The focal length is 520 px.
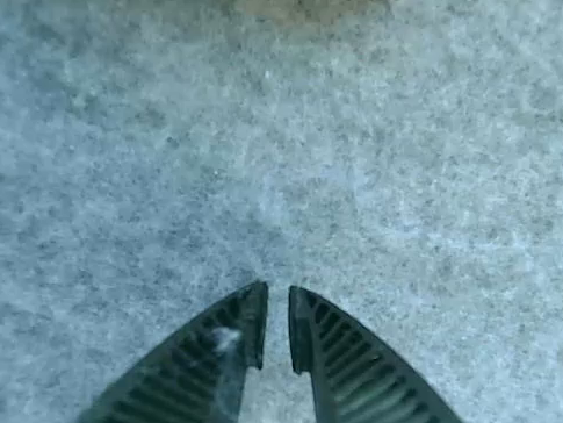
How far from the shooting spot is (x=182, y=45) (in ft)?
0.451

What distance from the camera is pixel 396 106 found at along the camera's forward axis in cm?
13.9

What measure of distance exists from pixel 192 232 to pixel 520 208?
0.288 ft

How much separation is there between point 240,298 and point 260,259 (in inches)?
0.74

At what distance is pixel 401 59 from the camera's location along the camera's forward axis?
0.140 meters

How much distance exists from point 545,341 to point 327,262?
62mm

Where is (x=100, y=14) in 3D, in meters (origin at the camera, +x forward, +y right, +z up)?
(0.138, -0.046, 0.051)

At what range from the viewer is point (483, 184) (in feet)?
0.454

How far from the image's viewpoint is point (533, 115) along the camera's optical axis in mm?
141

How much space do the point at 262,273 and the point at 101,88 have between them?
62 millimetres

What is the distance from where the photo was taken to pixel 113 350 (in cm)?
13.0

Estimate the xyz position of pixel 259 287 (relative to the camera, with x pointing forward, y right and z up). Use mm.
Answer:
(121, -5, -17)

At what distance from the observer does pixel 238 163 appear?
0.136m

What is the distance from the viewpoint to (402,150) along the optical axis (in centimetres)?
13.8

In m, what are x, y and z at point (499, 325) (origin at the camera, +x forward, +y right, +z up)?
(0.136, 0.058, -0.030)

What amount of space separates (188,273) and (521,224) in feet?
0.292

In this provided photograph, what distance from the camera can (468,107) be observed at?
14.0 centimetres

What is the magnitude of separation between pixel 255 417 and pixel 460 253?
6.7 centimetres
